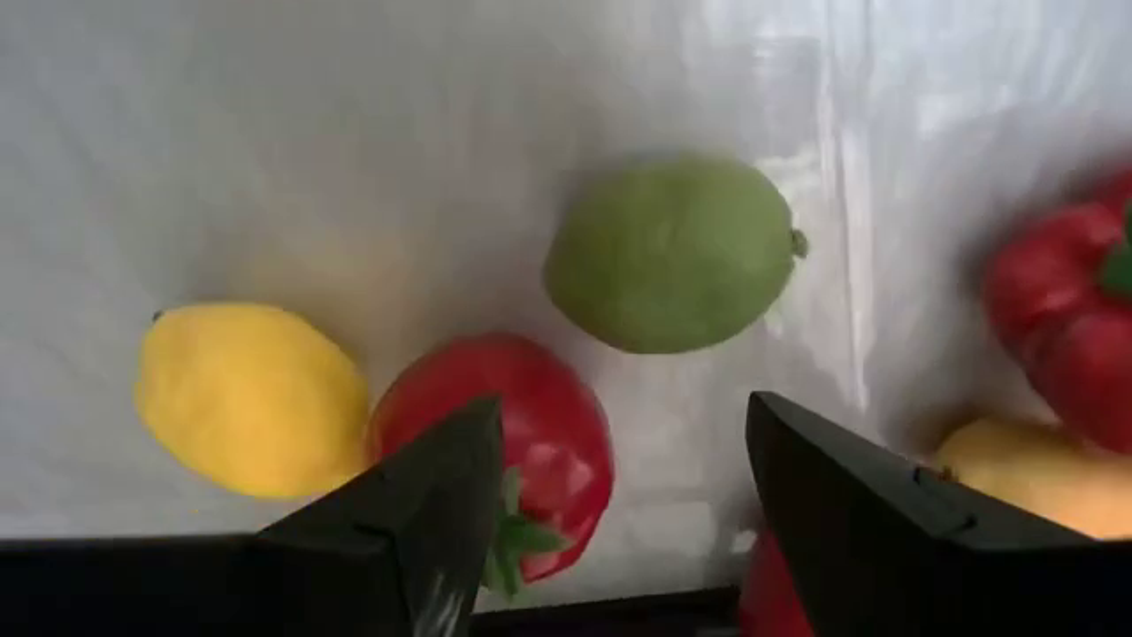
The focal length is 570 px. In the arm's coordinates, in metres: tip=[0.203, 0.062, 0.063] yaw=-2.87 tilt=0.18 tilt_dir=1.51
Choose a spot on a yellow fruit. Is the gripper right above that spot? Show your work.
Yellow fruit: at (250, 391)
Spot straight below the gripper: (625, 328)
Offset right in the picture ≈ -0.100 m
Offset up in the picture ≈ -0.022 m
Picture right, in the arm's axes = (cos(yaw), sin(yaw)) = (cos(-2.87), sin(-2.87)) = (-0.963, -0.268)
Picture up, in the arm's axes = (-sin(yaw), cos(yaw)) = (0.268, -0.963)
Move = offset right · picture right + offset up · picture up = -0.100 · (-0.963, -0.268) + (-0.022) · (0.268, -0.963) = (0.090, 0.048) m
Goal = tip + move = (0.203, 0.062) + (0.090, 0.048) = (0.293, 0.110) m
Length of the move = √(0.090² + 0.048²) = 0.102 m
Lined up (within 0.02 m)? 0.102 ≥ 0.02, so no
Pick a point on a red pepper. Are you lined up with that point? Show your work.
Red pepper: at (556, 494)
Spot straight below the gripper: (625, 328)
Offset right in the picture ≈ -0.016 m
Offset up in the picture ≈ -0.037 m
Picture right, in the arm's axes = (cos(yaw), sin(yaw)) = (cos(-2.87), sin(-2.87)) = (-0.963, -0.268)
Picture up, in the arm's axes = (-sin(yaw), cos(yaw)) = (0.268, -0.963)
Move = offset right · picture right + offset up · picture up = -0.016 · (-0.963, -0.268) + (-0.037) · (0.268, -0.963) = (0.005, 0.040) m
Goal = tip + move = (0.203, 0.062) + (0.005, 0.040) = (0.208, 0.102) m
Length of the move = √(0.005² + 0.040²) = 0.040 m
Lined up (within 0.02 m)? 0.040 ≥ 0.02, so no
